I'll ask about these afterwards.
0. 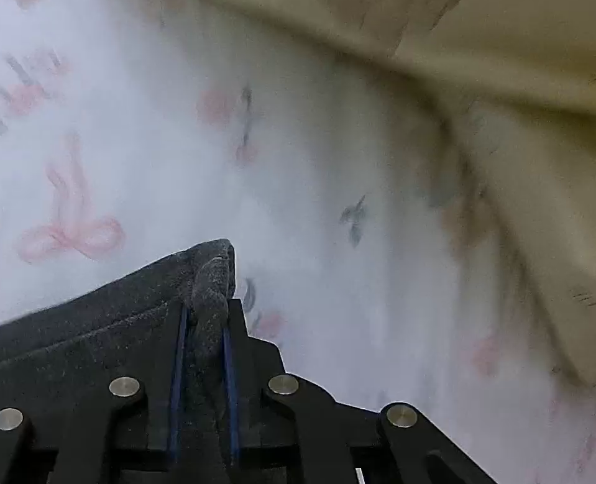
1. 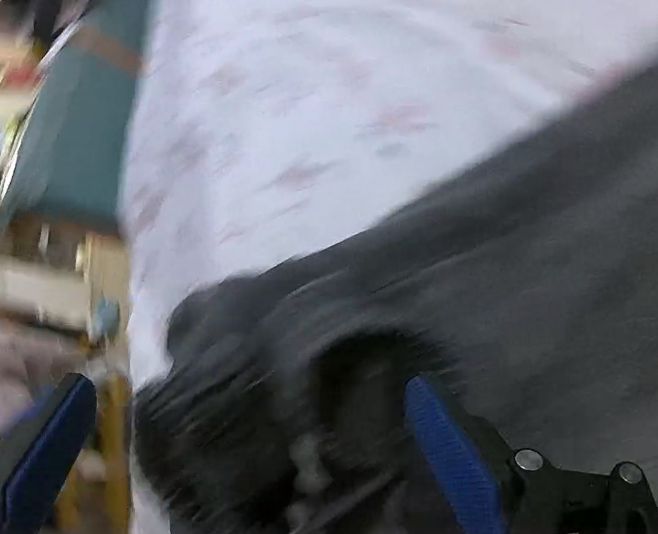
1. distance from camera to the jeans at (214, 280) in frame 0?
About 12.3 centimeters.
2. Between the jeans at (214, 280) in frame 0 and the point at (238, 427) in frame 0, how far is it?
About 6.1 centimeters.
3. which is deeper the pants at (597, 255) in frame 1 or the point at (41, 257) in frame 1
The point at (41, 257) in frame 1.
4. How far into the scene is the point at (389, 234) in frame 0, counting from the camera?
About 16.0 centimeters.
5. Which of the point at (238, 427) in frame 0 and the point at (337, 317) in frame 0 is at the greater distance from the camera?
The point at (337, 317) in frame 0.
